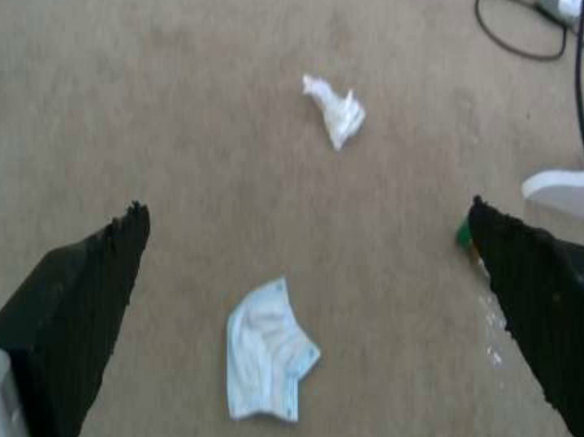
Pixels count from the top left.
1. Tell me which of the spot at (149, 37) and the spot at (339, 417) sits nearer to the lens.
spot at (339, 417)
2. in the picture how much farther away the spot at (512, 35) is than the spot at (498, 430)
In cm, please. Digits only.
41.8
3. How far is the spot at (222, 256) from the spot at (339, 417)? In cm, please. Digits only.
20.6
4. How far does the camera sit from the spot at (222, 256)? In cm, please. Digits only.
51.3
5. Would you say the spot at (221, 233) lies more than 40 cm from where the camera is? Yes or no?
yes
